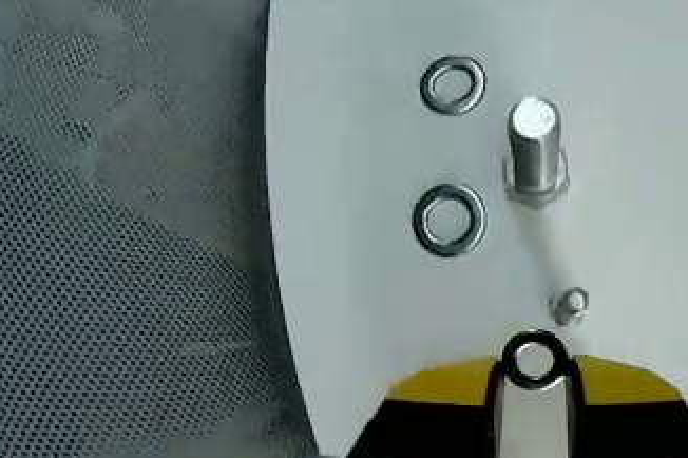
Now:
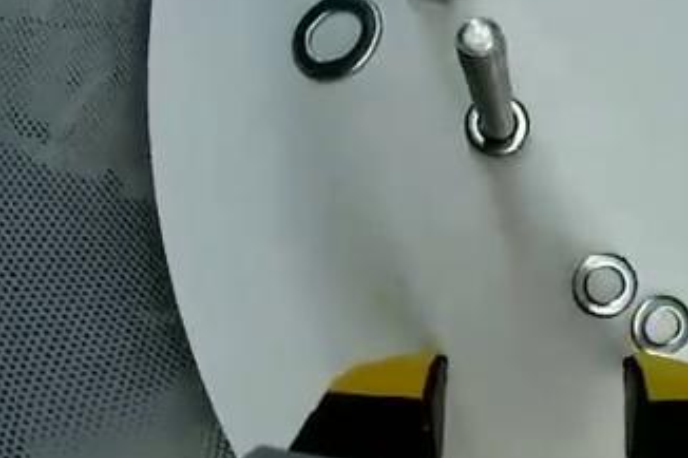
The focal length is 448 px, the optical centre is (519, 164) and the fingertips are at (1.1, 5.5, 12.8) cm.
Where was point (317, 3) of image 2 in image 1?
[430, 189]
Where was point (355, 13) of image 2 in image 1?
[463, 203]
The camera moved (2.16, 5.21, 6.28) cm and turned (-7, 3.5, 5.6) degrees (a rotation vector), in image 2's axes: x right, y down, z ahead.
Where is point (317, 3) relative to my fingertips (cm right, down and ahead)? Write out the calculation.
Same point in image 1: (430, 189)
Lens distortion: too large to triangulate
Estimated depth ~ 15.2 cm
Right of the camera ~ -7.8 cm
Down from the camera ~ -6.3 cm
Offset = (right, down, depth) - fingertips = (-7.8, -6.3, 15.2) - (1.1, 5.5, 12.8) = (-8.9, -11.8, 2.4) cm
Is that point where the fingertips would close? no
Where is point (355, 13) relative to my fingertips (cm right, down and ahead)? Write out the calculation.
Same point in image 1: (463, 203)
Lens distortion: too large to triangulate
Estimated depth ~ 15.0 cm
Right of the camera ~ -6.0 cm
Down from the camera ~ -5.6 cm
Offset = (right, down, depth) - fingertips = (-6.0, -5.6, 15.0) - (1.1, 5.5, 12.8) = (-7.1, -11.1, 2.2) cm
Is that point where the fingertips would close? no
